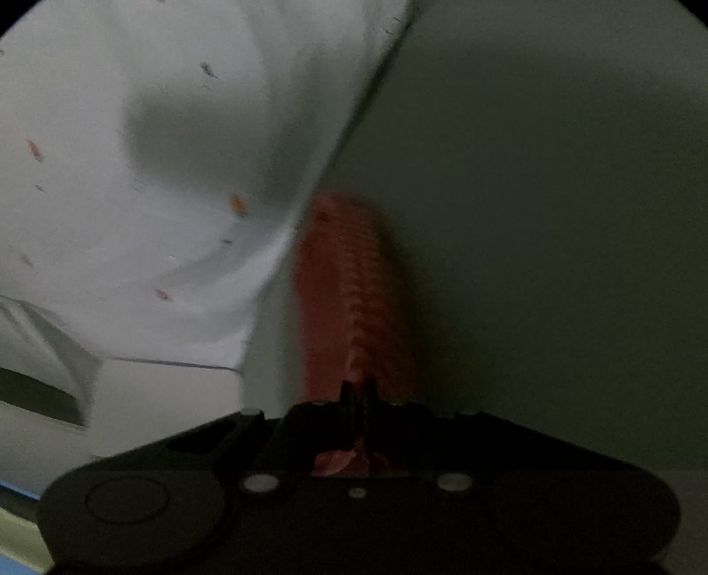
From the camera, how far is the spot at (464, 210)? about 24.2cm
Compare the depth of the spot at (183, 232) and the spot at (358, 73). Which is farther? the spot at (183, 232)
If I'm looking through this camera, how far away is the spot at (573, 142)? about 15.3cm
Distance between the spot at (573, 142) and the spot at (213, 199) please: about 63.3cm
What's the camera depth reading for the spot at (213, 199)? about 59.7cm
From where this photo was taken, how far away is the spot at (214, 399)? about 104.2cm
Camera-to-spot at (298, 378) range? about 51.6cm
